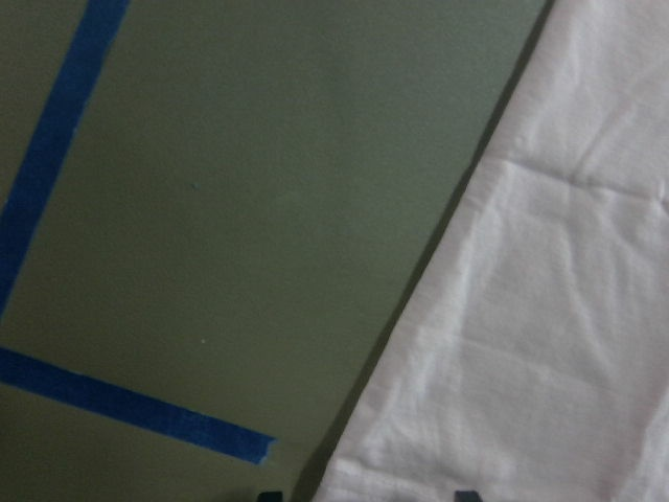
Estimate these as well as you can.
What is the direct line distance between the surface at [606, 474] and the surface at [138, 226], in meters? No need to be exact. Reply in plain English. The Euclidean distance from the surface at [606, 474] to the surface at [138, 226] measures 0.19m.
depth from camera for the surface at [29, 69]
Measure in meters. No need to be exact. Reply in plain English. Along the camera's viewing axis, the surface at [29, 69] is 0.14m out.
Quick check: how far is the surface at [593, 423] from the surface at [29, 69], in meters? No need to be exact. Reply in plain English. The direct distance between the surface at [593, 423] and the surface at [29, 69] works out to 0.22m.
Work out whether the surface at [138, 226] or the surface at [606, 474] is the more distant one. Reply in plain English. Of the surface at [138, 226] and the surface at [606, 474], the one with the larger depth is the surface at [606, 474].
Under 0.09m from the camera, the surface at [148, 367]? No.
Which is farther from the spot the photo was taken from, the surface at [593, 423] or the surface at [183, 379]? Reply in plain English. Between the surface at [593, 423] and the surface at [183, 379], the one lying at greater depth is the surface at [593, 423].
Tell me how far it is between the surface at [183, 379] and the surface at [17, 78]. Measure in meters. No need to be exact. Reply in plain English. A straight line from the surface at [183, 379] to the surface at [17, 78] would be 0.10m long.
